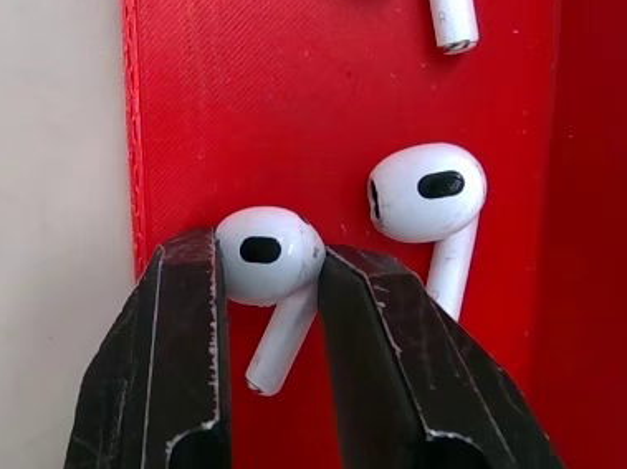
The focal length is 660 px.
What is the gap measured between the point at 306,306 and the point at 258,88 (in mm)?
37

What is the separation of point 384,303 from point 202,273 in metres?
0.022

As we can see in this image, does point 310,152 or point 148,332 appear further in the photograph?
point 310,152

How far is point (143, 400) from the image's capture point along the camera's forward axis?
6.2 centimetres

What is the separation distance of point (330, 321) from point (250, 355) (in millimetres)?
29

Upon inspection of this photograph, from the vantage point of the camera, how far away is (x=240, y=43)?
10.7cm

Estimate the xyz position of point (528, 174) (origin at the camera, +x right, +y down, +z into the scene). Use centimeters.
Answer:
(3.8, -1.1, 12.4)

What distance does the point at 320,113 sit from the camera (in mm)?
112

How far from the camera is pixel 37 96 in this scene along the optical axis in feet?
0.345

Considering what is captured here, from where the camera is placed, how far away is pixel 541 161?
12.4cm

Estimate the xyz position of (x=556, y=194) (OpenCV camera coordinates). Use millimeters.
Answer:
(42, -7, 123)

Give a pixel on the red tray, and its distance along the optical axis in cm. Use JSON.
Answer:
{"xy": [201, 38], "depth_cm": 10.6}

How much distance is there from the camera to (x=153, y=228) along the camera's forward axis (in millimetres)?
112

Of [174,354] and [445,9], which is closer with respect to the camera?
[174,354]

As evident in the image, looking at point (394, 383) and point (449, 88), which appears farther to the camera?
point (449, 88)

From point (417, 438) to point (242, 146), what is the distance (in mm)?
62

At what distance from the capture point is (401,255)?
120mm

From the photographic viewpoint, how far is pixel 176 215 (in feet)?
0.369
